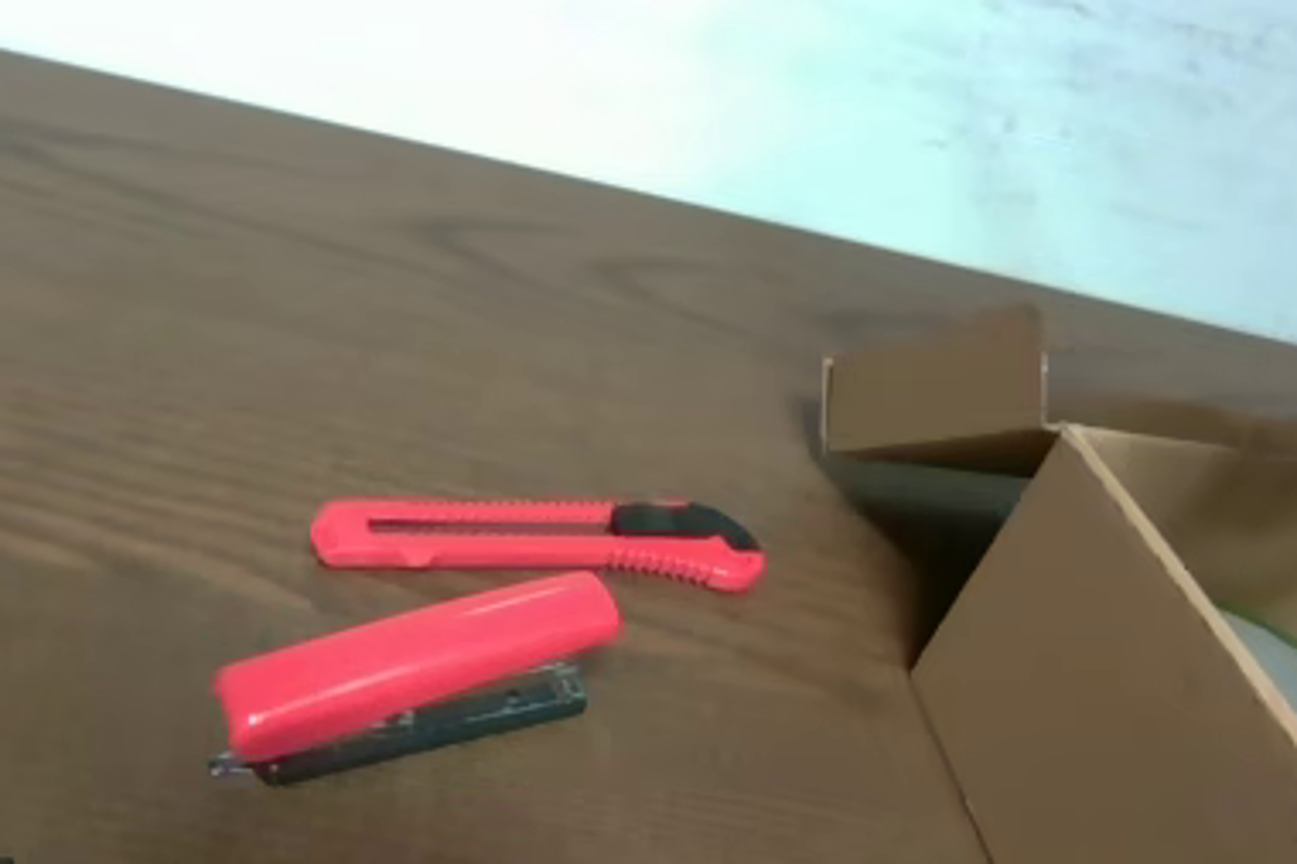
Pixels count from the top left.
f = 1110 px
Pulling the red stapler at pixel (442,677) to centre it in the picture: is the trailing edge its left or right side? Left.
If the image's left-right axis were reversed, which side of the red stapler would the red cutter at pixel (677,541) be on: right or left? Left.
